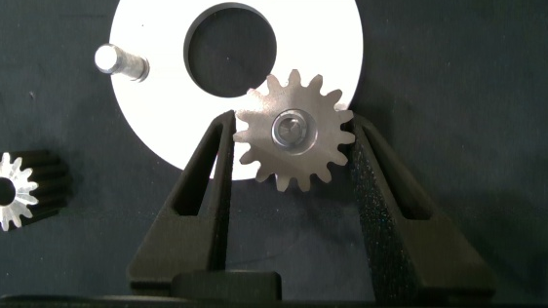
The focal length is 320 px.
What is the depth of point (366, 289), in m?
0.169
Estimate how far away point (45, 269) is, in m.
0.191
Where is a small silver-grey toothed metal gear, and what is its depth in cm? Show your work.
Location: (2, 173)
Edges: (2, 155), (2, 227)
Size in pixels = 227 - 155 = 72 px
Actual size: about 3.8 cm
Distance = focal length * actual size / size in pixels = 320 * 3.8 / 72 = 16.9 cm
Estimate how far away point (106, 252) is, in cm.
18.6
